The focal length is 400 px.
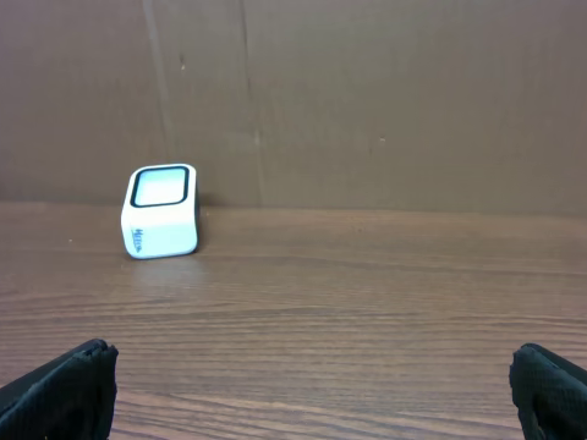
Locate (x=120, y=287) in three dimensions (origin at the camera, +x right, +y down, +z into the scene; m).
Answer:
(-0.197, 0.078, 0.469)

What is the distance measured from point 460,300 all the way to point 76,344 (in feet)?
1.251

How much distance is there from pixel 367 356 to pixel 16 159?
0.709 meters

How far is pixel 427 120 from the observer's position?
0.551 metres

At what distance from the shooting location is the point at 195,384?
33.2 cm

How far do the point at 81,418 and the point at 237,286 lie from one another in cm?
37.6

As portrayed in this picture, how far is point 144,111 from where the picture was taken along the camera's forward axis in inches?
25.03

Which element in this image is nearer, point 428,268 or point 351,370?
point 351,370

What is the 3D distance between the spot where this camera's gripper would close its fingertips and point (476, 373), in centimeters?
28.2

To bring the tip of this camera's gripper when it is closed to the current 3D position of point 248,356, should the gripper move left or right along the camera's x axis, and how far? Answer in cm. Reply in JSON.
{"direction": "left", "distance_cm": 4.6}

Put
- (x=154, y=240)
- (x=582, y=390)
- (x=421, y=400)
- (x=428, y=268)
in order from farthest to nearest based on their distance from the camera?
(x=154, y=240) > (x=428, y=268) > (x=421, y=400) > (x=582, y=390)

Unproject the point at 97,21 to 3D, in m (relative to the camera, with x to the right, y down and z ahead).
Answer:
(-0.282, -0.287, 0.588)

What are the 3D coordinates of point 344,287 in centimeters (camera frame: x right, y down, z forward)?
(5.7, 7.6, 44.1)

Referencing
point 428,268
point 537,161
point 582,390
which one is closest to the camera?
point 582,390

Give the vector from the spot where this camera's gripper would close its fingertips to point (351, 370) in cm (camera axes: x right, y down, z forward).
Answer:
(4.3, 9.3, 23.7)

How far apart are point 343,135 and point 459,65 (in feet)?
0.602

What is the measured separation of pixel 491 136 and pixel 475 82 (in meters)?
0.080

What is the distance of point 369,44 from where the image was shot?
1.723ft

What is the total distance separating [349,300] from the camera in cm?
41.9

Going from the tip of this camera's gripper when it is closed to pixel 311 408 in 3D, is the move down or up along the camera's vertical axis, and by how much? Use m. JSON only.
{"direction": "down", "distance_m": 0.110}

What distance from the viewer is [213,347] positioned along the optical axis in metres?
0.369

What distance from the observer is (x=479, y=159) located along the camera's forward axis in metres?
0.560

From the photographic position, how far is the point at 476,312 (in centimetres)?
38.6

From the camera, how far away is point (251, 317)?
40.6 cm

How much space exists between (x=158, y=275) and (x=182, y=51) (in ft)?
1.059

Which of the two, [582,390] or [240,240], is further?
[240,240]
